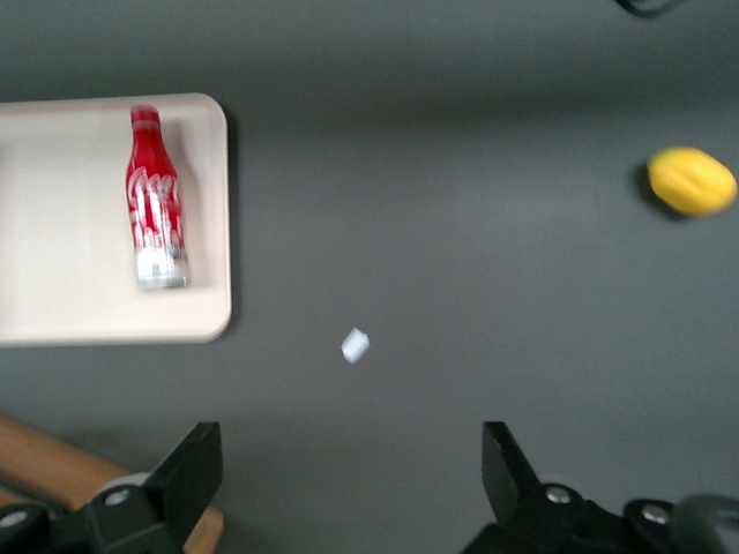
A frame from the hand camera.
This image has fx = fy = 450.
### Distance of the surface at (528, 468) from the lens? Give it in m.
0.109 m or so.

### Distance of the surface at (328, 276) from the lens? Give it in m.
0.488 m or so.

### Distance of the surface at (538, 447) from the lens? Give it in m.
0.475 m or so.

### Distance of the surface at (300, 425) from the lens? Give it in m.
0.485 m or so.

